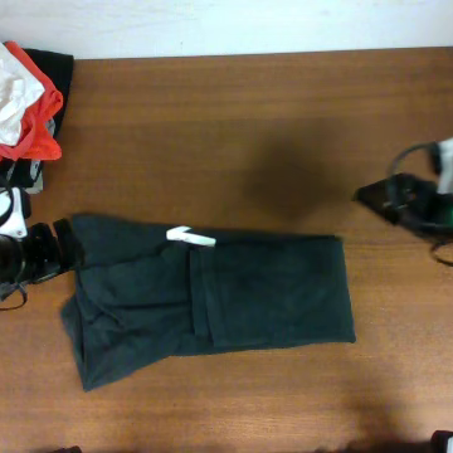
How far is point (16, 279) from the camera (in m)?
0.68
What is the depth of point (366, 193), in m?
0.77
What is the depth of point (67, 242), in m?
0.73
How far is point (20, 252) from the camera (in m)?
0.67
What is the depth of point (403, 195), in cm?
71.2
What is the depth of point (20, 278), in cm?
68.6
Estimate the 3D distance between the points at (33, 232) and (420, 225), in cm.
48.0
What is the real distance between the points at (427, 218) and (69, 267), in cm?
45.0
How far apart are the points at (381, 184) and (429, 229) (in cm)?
8.4
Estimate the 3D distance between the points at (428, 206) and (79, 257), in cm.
43.8
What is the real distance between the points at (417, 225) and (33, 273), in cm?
47.7
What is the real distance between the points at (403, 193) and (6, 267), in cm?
47.7
